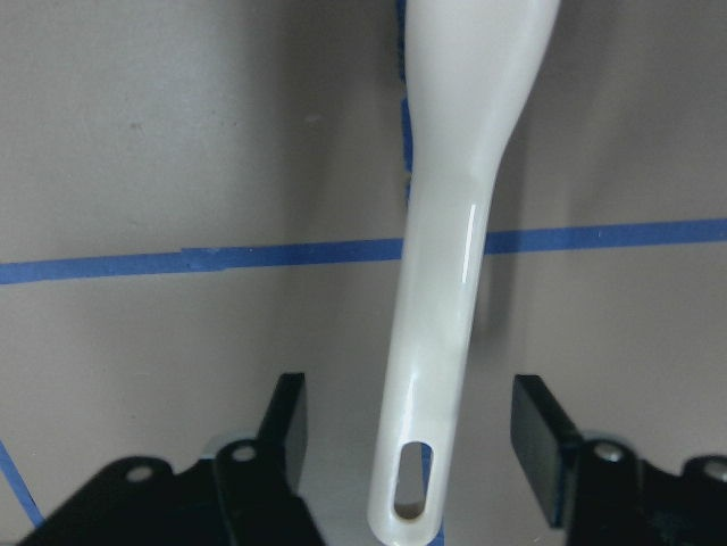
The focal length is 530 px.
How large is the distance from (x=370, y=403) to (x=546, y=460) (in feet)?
0.489

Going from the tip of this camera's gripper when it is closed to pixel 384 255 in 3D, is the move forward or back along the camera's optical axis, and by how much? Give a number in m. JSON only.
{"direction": "forward", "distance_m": 0.064}

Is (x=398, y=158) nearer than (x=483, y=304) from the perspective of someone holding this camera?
Yes

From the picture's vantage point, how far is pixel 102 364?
260 millimetres

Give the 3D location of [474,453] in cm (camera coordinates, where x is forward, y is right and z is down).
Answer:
(27.4, 5.2, 9.4)

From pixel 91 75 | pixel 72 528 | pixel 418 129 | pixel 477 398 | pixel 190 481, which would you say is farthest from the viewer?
pixel 477 398

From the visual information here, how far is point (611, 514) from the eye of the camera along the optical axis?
83 millimetres

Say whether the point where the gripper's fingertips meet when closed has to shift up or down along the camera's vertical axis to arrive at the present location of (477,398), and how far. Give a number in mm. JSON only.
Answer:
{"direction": "down", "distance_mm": 23}

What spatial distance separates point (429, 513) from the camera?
6.53 inches

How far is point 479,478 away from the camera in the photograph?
0.281m

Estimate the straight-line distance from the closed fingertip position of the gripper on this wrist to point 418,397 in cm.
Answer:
0.3

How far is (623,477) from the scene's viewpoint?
3.89 inches

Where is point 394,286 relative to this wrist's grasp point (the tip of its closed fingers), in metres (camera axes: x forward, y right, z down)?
(0.071, -0.002, -0.032)

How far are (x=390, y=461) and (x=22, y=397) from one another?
217 mm

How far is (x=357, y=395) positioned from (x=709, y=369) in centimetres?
16.3

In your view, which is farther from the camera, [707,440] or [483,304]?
[707,440]

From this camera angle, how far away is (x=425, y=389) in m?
0.156

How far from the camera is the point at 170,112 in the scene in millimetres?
200

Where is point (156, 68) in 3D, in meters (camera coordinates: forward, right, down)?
(0.193, -0.079, -0.074)

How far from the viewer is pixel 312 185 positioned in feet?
0.692

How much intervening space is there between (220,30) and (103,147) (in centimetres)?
6.7

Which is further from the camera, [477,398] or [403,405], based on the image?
[477,398]

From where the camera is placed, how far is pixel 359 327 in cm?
24.1

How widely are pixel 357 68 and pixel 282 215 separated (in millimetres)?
65

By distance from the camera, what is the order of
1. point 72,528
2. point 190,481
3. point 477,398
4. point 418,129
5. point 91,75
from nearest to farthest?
1. point 72,528
2. point 190,481
3. point 418,129
4. point 91,75
5. point 477,398

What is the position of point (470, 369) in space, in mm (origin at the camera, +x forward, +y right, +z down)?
(249, 46, 46)

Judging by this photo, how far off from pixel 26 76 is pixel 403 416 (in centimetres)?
18.4
